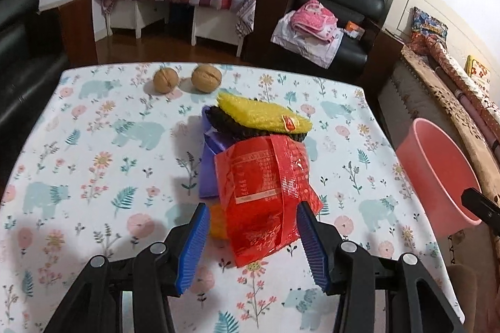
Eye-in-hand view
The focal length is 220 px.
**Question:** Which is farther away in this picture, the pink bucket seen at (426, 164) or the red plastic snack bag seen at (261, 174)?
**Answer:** The pink bucket

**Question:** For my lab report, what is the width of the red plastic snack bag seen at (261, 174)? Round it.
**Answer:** 0.06 m

